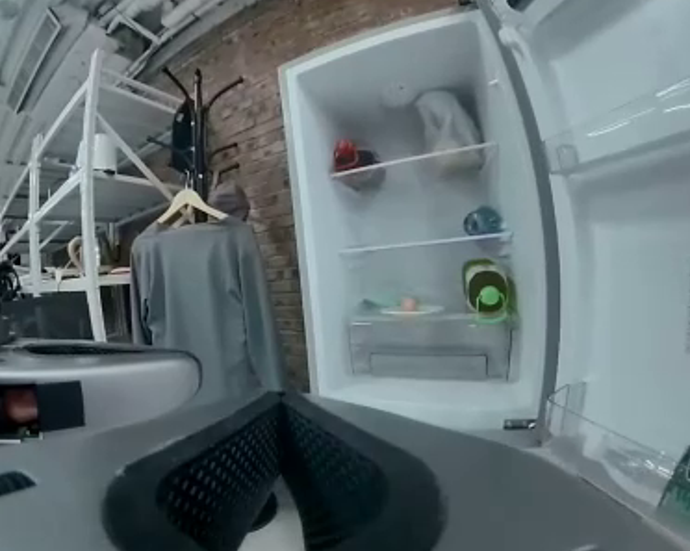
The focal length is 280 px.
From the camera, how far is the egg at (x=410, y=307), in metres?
0.678 metres

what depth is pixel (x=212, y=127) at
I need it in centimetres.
136.6 centimetres

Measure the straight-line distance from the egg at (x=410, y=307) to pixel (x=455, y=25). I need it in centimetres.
62.4 centimetres

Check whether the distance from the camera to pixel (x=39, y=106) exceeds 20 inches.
yes

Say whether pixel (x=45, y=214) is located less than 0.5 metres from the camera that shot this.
no

